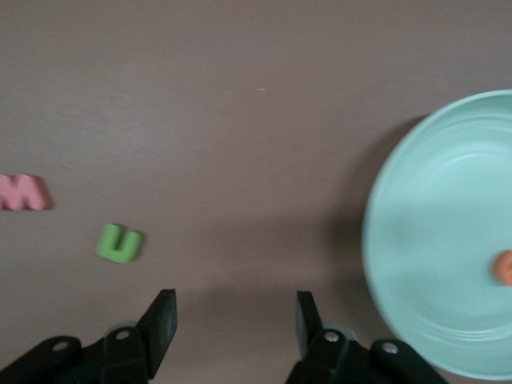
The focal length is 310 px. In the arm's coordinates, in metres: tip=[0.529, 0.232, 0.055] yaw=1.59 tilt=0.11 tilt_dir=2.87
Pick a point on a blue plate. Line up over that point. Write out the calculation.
Blue plate: pixel (438, 220)
Going straight down, the gripper lands at: (239, 274)
Error right in the image ≈ 0.147 m
Error up in the image ≈ 0.037 m
Image right, in the arm's axes = (cos(yaw), sin(yaw)) = (cos(1.59), sin(1.59)) = (-0.019, 1.000)
Image up, in the arm's axes = (-sin(yaw), cos(yaw)) = (-1.000, -0.019)
Move = error right · image right + error up · image up = 0.147 · (-0.019, 1.000) + 0.037 · (-1.000, -0.019) = (-0.040, 0.146) m
Goal = tip + move = (0.529, 0.232) + (-0.040, 0.146) = (0.489, 0.378) m
Length of the move = √((-0.040)² + 0.146²) = 0.151 m
Lined up already (within 0.02 m)? 0.151 ≥ 0.02, so no
